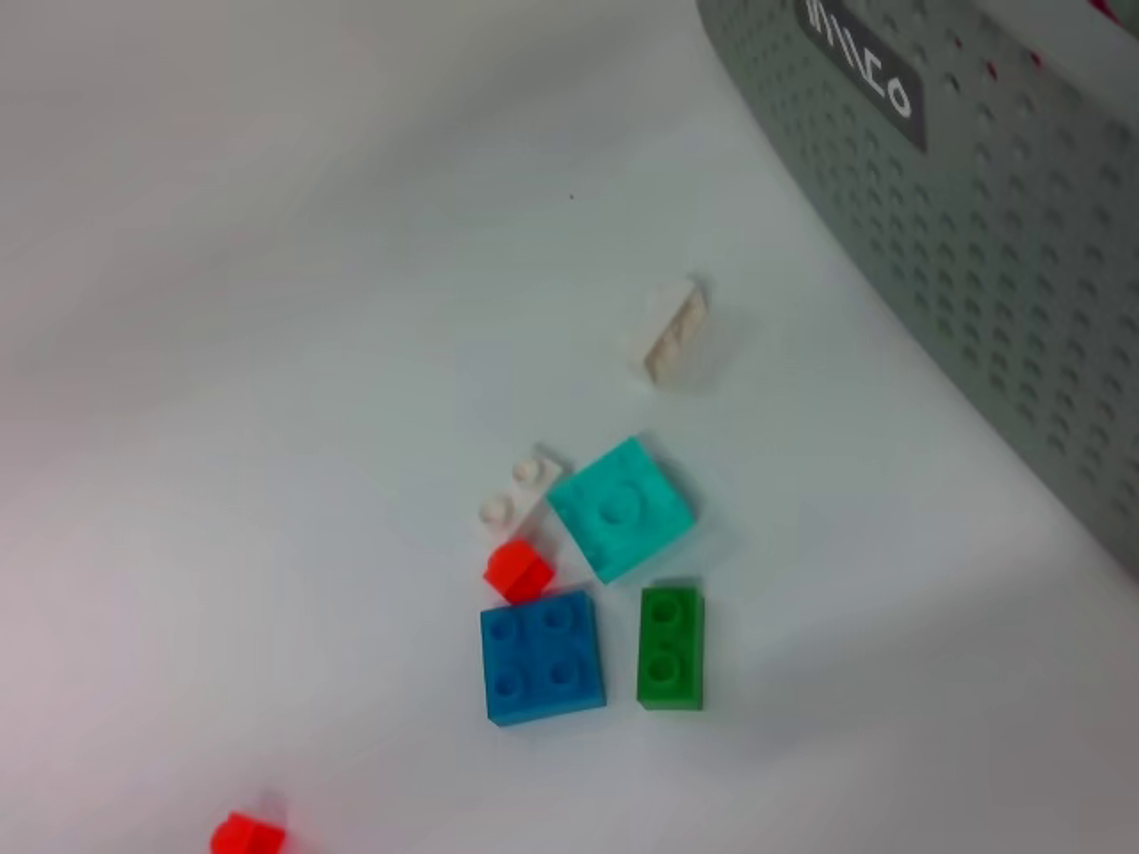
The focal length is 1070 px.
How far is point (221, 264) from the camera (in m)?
0.42
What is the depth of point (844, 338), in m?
0.32
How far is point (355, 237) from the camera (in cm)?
40.5
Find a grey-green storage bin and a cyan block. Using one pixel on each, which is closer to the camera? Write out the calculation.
Grey-green storage bin: pixel (997, 267), depth ≈ 22.6 cm
Cyan block: pixel (622, 507), depth ≈ 30.8 cm
Depths: 22.6 < 30.8
Closer to the camera: grey-green storage bin
